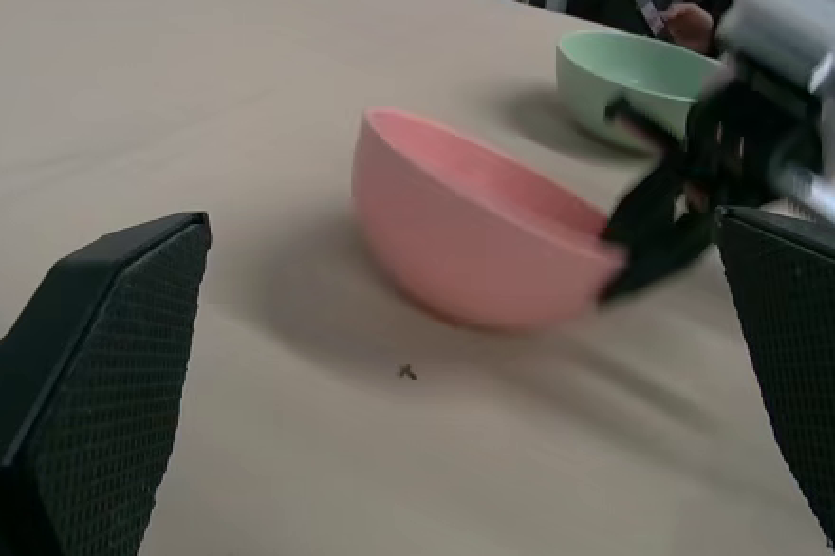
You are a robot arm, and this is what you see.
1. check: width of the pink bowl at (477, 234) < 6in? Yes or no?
Yes
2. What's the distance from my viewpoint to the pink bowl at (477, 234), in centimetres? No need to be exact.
26cm
